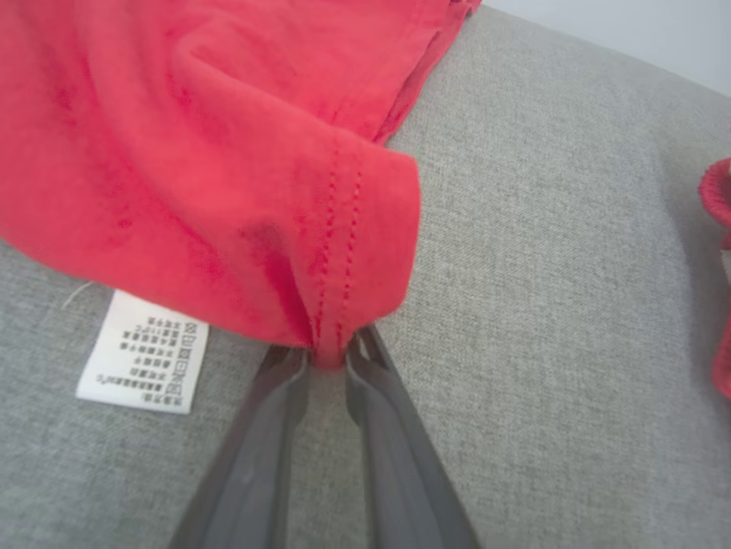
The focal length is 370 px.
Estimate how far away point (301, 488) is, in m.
0.088
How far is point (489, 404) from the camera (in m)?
0.104
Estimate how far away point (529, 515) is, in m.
0.096
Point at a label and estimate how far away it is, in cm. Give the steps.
Location: (143, 353)
Endpoints: (94, 343), (201, 370)
Span in the image = √((201 - 94)² + (370 - 343)²) = 110 px
True span ≈ 2.7 cm
Distance = focal length × true span / span in the image = 370 × 2.7 / 110 = 9.1 cm
